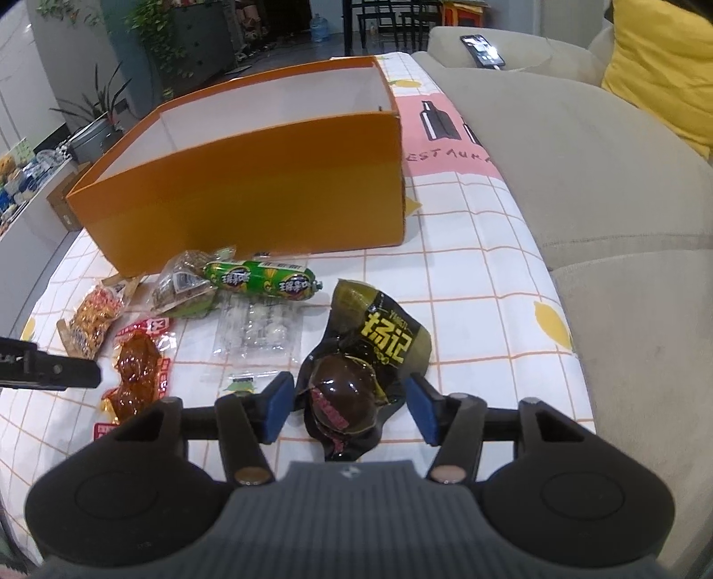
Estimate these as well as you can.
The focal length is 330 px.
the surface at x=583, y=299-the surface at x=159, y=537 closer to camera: The surface at x=159, y=537
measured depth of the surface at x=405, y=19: 257cm
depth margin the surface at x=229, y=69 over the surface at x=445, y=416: 290cm
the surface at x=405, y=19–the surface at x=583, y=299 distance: 379cm
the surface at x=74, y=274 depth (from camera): 32cm
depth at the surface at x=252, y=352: 22cm
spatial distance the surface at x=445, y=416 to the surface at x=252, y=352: 16cm
